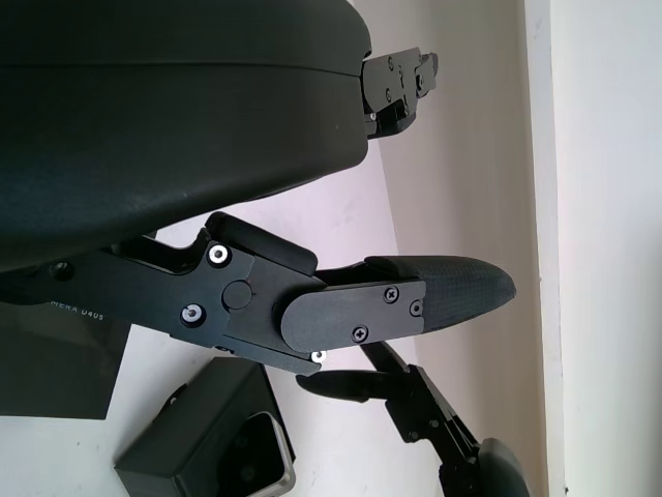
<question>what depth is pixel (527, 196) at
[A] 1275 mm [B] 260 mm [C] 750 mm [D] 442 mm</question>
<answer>[D] 442 mm</answer>
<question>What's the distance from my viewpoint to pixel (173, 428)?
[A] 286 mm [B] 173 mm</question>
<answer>[B] 173 mm</answer>
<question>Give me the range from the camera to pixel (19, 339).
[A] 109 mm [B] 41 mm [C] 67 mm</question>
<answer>[A] 109 mm</answer>
